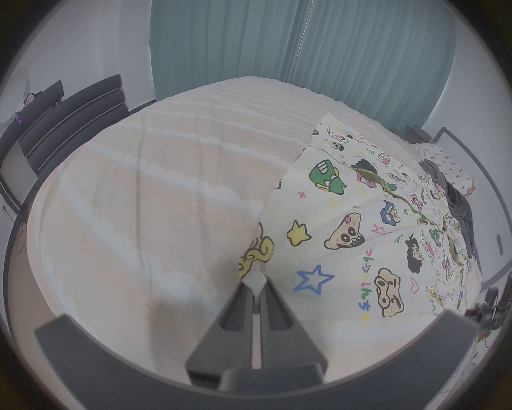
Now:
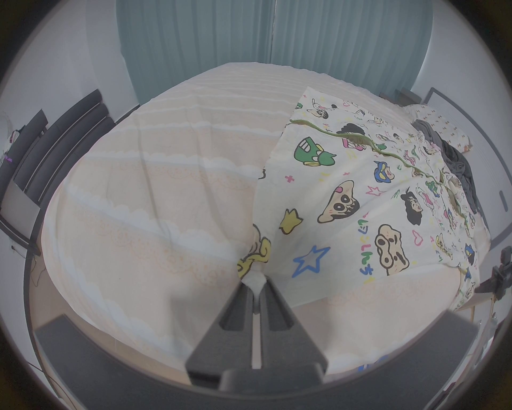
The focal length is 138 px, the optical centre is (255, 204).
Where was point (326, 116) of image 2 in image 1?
[341, 148]
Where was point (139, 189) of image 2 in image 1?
[127, 206]
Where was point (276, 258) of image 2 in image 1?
moved
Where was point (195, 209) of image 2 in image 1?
[185, 249]
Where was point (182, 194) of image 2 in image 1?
[173, 225]
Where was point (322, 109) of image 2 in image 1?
[338, 140]
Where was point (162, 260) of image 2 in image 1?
[141, 300]
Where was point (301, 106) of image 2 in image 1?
[317, 133]
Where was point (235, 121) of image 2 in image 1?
[247, 142]
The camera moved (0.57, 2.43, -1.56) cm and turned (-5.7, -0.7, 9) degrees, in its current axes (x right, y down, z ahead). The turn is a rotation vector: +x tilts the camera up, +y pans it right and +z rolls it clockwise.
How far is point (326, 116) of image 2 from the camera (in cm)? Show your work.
Same point in image 1: (341, 148)
Lens distortion: too large to triangulate
Depth ≈ 21.1 cm
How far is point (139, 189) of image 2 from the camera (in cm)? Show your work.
Same point in image 1: (127, 206)
Lens distortion: too large to triangulate
Depth ≈ 11.1 cm
